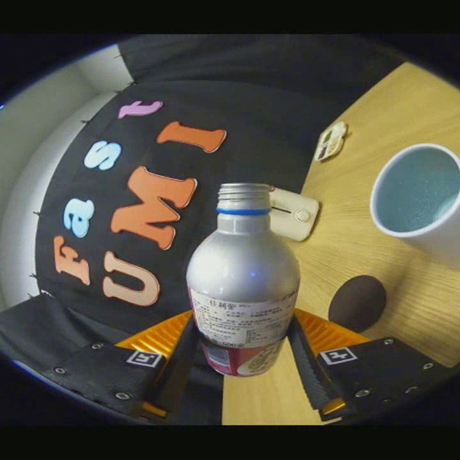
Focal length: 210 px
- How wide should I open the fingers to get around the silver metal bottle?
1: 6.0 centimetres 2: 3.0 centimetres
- 1
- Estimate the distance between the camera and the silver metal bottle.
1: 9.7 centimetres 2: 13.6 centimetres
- 1
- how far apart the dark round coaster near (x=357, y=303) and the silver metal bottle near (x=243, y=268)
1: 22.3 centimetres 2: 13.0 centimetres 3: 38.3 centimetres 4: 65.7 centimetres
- 1
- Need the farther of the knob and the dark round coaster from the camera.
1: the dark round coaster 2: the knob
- 2
